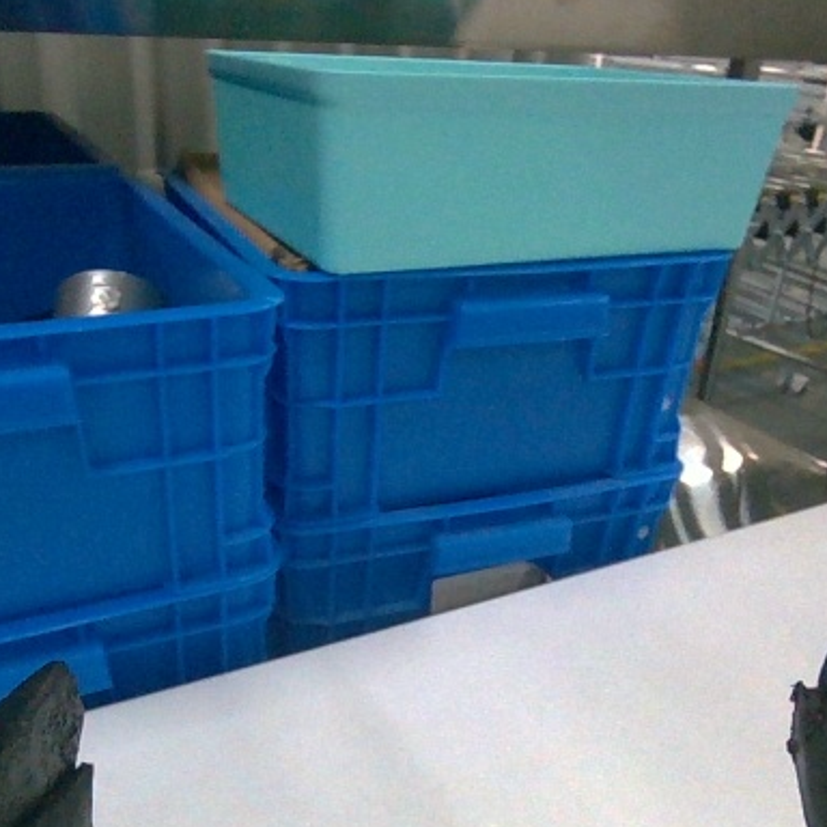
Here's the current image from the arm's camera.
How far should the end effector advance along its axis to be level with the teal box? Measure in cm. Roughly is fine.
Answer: Around 40 centimeters
